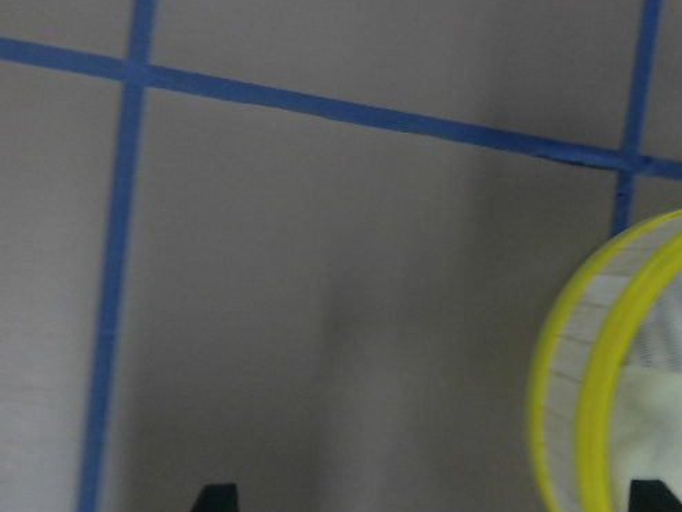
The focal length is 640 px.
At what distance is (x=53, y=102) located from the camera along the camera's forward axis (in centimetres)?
29.2

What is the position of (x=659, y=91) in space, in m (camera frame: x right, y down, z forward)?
(0.166, -0.086, 0.324)

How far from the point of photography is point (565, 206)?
319mm

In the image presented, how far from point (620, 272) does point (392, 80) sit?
0.460 feet

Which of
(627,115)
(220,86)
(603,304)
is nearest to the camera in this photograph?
(603,304)

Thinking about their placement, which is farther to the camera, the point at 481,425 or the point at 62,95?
the point at 481,425

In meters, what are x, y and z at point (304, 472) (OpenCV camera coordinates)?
(-0.017, 0.104, 0.306)

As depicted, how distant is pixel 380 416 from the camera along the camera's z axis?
31.0 cm

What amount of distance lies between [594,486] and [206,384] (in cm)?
17.7

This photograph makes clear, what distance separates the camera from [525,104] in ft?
1.037

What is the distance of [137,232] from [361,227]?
10.3 centimetres

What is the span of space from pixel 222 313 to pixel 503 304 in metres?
0.137

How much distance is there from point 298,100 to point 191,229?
0.079m

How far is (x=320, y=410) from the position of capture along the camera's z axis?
0.307m

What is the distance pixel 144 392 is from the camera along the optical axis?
29.8 centimetres

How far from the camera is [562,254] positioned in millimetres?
318

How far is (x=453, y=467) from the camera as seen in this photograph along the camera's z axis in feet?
1.029

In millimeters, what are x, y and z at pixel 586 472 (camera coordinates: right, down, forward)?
(103, 91, 260)

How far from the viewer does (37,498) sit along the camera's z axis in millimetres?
293

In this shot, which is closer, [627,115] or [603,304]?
[603,304]

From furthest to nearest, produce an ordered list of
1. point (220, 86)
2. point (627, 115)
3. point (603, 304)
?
point (627, 115) > point (220, 86) > point (603, 304)

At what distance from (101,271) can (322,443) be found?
130 millimetres
